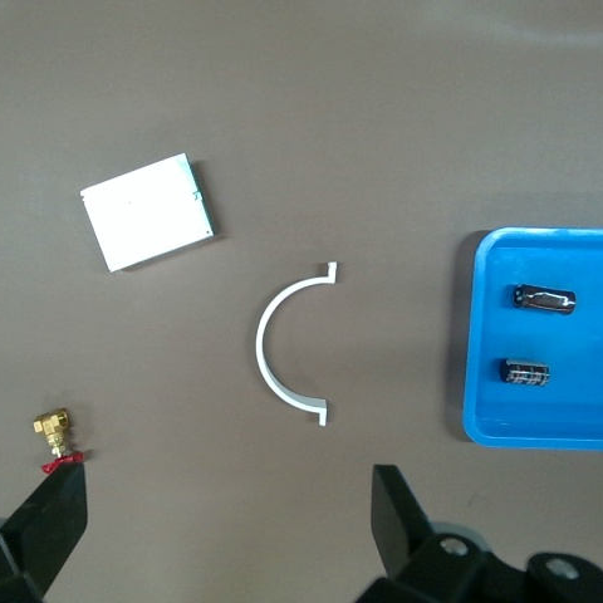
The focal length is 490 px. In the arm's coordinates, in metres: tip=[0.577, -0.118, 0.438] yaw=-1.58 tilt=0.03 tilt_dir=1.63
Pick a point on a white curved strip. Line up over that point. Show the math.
White curved strip: at (312, 405)
Going straight down, the gripper lands at: (262, 326)
Gap right in the picture ≈ 0.060 m
Gap up in the picture ≈ -0.098 m
Picture right, in the arm's axes = (cos(yaw), sin(yaw)) = (cos(-1.58), sin(-1.58)) = (-0.009, -1.000)
Picture up, in the arm's axes = (-sin(yaw), cos(yaw)) = (1.000, -0.009)
Move = gap right × picture right + gap up × picture up = 0.060 × (-0.009, -1.000) + (-0.098) × (1.000, -0.009) = (-0.099, -0.059) m
New position = tip + move = (0.577, -0.118) + (-0.099, -0.059) = (0.478, -0.177) m
Length of the move = √((-0.099)² + (-0.059)²) = 0.115 m
Lined up already (within 0.02 m)? 0.115 ≥ 0.02, so no
